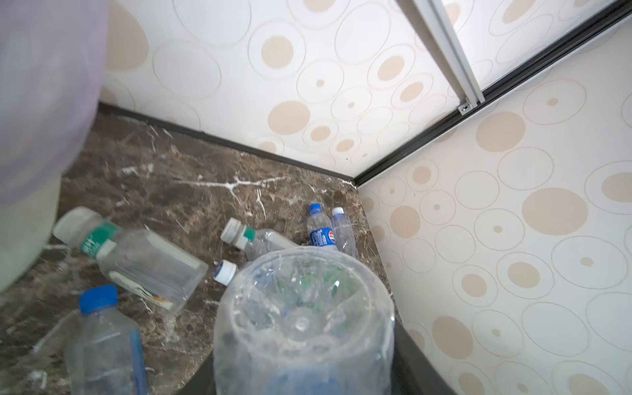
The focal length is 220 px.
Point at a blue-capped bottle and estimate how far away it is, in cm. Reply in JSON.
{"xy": [319, 223], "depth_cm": 53.0}
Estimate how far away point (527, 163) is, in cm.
55.7
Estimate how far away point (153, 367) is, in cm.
27.2
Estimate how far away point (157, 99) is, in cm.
41.0
